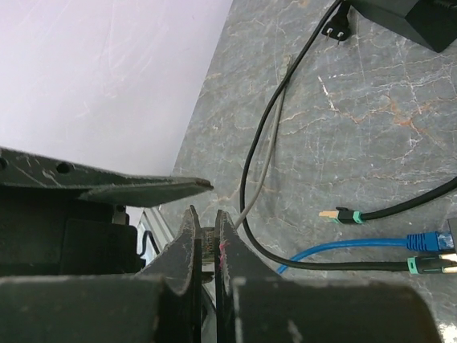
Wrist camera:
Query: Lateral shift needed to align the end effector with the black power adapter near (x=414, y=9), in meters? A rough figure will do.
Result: right by 0.15 meters
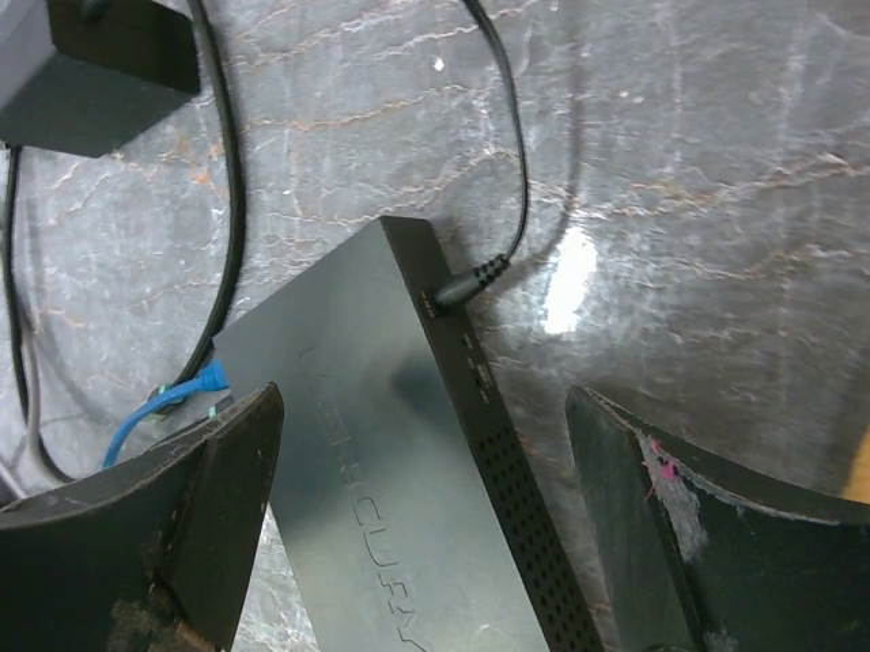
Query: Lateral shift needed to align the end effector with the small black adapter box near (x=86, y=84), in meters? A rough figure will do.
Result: left by 0.14 meters
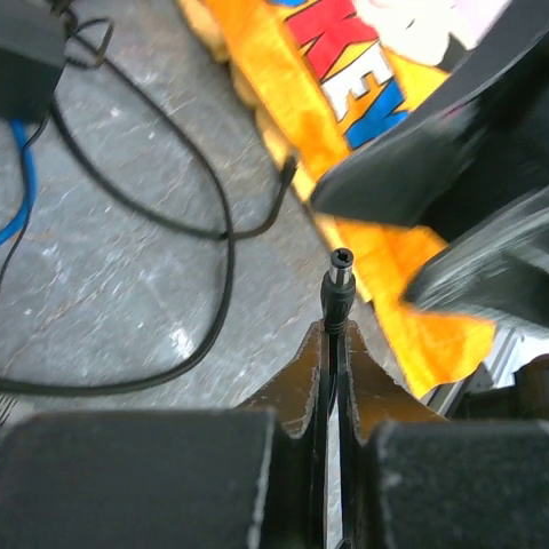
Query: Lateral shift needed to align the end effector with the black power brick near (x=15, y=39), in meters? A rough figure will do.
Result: left by 0.16 meters
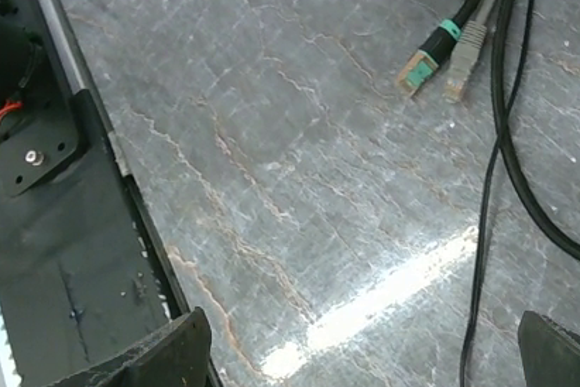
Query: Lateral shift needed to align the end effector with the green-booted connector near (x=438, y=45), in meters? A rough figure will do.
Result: right by 0.04 meters
